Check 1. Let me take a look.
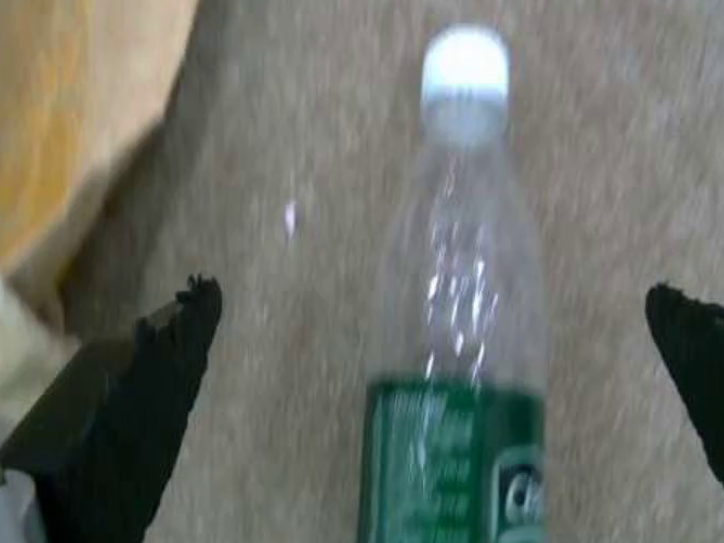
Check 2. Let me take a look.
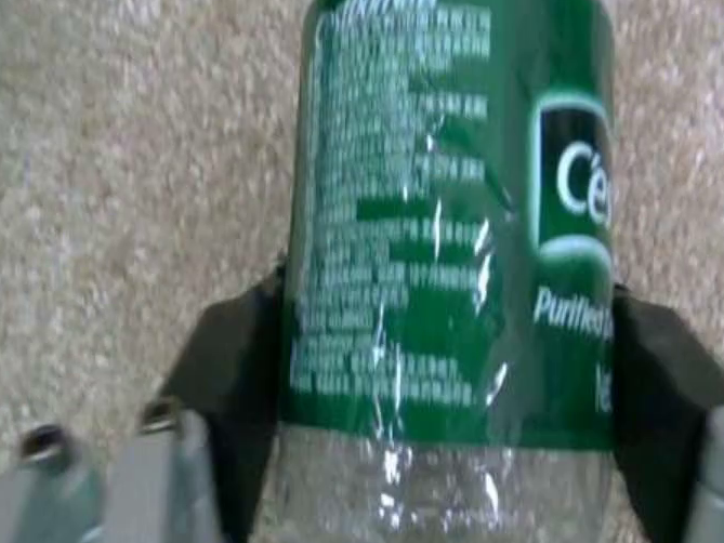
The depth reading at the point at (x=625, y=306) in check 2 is 9.9 centimeters.
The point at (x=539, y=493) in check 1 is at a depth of 14.4 centimeters.
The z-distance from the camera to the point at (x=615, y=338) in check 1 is 19.9 centimeters.
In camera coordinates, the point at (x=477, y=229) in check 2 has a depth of 8.1 centimeters.
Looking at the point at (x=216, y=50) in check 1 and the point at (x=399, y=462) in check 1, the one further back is the point at (x=216, y=50) in check 1.
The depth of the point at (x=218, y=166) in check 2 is 12.8 centimeters.
